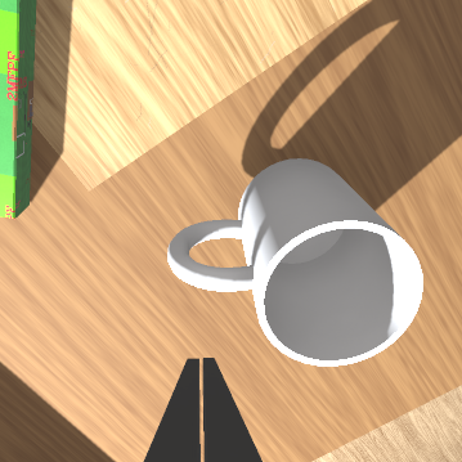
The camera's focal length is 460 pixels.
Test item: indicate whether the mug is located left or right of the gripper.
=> right
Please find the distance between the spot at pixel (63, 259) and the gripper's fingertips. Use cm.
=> approximately 19.2 cm
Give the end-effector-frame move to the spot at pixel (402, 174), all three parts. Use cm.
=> right: 11.4 cm; up: 0.2 cm; forward: 16.5 cm
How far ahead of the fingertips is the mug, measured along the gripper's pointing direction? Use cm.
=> approximately 14.0 cm
